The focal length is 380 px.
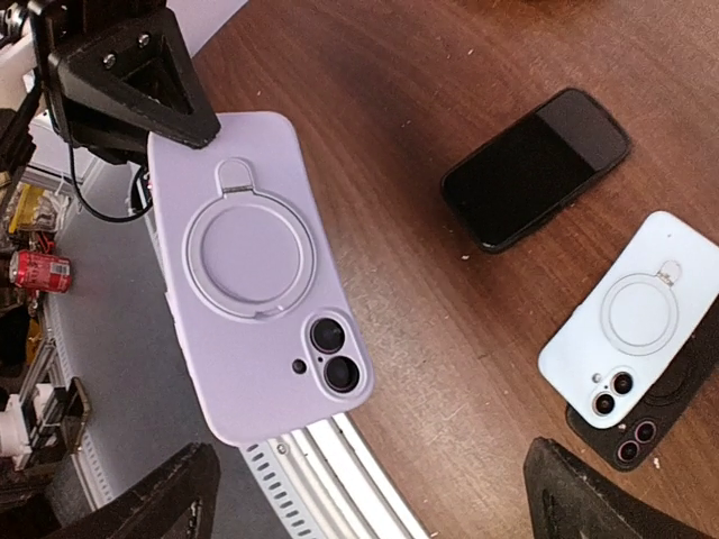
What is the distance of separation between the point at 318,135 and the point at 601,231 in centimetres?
27.1

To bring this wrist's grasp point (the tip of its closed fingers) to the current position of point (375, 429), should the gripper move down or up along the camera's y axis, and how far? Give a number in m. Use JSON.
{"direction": "down", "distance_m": 0.078}

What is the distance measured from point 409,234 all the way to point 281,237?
162 millimetres

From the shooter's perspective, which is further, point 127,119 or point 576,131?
point 576,131

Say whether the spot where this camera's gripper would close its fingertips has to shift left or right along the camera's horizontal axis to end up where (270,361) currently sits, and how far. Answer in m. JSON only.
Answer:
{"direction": "left", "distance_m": 0.039}

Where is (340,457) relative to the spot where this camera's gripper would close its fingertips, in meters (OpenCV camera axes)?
(-0.022, 0.109, 0.207)

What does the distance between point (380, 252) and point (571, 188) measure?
0.161m

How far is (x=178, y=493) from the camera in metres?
0.074

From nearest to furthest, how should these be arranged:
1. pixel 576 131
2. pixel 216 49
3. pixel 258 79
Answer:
1. pixel 576 131
2. pixel 258 79
3. pixel 216 49

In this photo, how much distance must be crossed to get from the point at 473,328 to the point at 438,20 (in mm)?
301

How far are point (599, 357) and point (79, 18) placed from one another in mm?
344

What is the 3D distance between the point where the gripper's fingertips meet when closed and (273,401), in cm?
6.1

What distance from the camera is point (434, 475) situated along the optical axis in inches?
10.45

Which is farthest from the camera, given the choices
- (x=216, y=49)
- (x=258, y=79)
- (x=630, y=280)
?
(x=216, y=49)

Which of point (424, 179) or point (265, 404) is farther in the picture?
point (424, 179)

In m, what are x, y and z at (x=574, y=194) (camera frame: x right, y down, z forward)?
(0.154, -0.053, 0.248)

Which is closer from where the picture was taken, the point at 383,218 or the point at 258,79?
the point at 383,218

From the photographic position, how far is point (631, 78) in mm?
243

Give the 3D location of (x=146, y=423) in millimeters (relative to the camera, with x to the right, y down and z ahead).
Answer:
(-280, 202, 406)

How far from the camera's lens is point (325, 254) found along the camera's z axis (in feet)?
0.555

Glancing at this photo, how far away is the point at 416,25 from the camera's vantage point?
0.338 m

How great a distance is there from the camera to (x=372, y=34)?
35.7 cm

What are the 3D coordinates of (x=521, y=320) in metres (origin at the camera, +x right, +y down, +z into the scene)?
(0.114, 0.039, 0.260)

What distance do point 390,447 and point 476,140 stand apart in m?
0.260

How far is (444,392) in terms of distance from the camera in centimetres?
27.5

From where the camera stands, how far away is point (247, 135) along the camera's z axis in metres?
0.169

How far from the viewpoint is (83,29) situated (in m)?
0.113
